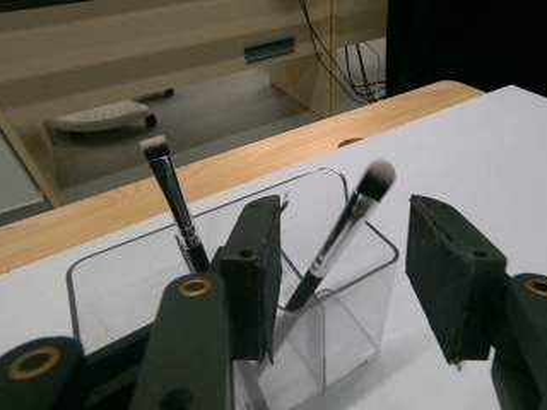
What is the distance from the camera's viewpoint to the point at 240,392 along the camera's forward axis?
0.159 m

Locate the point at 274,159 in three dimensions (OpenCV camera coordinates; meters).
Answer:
(0.002, -0.052, 0.426)

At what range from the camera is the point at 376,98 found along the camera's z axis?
1.841 m

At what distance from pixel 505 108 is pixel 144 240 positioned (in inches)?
17.86

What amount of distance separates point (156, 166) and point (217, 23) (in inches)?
51.00

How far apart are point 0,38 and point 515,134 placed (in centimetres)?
125.7

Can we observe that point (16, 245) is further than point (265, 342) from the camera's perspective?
Yes

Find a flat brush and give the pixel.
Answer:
(173, 200)

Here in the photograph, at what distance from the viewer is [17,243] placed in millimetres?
356

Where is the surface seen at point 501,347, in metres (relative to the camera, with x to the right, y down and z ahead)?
(0.044, 0.028, 0.068)

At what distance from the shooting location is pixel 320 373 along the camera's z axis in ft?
0.621

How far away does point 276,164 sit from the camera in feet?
1.372

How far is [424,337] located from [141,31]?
4.155 ft

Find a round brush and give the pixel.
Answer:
(346, 231)

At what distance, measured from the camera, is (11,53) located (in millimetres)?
1089

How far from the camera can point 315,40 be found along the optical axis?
1.494 metres

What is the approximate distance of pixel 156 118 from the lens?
6.184 feet

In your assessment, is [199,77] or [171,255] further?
[199,77]

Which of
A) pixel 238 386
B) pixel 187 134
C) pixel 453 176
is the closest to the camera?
pixel 238 386
